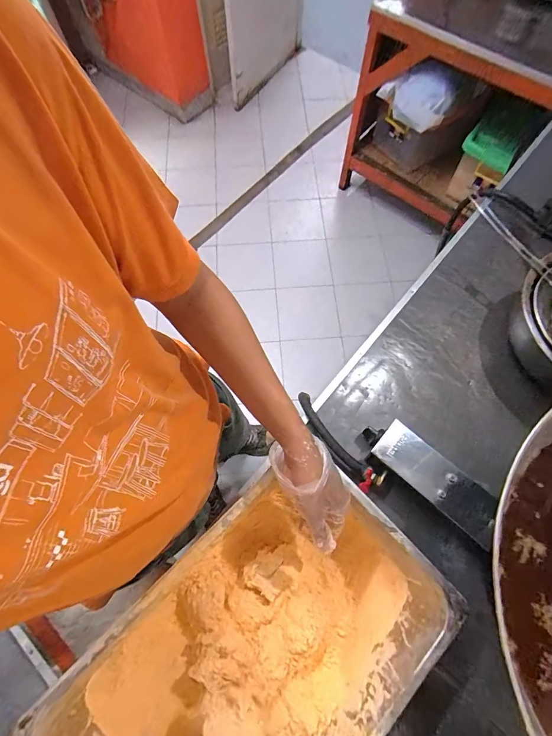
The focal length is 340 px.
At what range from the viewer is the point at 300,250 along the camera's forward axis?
1.86m

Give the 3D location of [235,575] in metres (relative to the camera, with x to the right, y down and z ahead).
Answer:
(-0.067, 0.344, 0.571)

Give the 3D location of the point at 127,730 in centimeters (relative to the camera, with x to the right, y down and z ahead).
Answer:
(-22.3, 54.4, 51.6)

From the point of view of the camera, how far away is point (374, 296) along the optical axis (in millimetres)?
1762

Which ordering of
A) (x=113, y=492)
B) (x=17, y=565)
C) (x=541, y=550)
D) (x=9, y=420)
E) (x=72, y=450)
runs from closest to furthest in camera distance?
1. (x=9, y=420)
2. (x=17, y=565)
3. (x=72, y=450)
4. (x=113, y=492)
5. (x=541, y=550)

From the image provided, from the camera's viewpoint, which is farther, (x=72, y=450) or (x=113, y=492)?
(x=113, y=492)

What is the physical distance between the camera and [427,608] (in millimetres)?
520

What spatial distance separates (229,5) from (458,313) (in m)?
1.96

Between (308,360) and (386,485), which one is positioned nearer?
(386,485)

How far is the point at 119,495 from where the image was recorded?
32.1 cm

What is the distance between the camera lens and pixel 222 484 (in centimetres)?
148.5

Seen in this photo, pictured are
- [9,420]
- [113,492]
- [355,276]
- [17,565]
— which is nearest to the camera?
[9,420]

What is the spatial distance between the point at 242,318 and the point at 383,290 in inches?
59.43

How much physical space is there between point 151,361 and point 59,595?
23.5 centimetres

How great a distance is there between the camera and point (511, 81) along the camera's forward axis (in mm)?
1138

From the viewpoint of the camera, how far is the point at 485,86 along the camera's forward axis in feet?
4.15

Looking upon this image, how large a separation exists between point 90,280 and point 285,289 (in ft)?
5.25

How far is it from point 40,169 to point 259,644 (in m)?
0.64

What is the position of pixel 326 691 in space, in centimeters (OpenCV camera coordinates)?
(7.7, 49.4, 52.5)

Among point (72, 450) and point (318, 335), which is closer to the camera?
point (72, 450)

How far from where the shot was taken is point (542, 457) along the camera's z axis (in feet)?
1.51

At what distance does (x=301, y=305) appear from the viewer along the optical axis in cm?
177.6

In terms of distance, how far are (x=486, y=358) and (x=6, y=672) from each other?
1077 mm
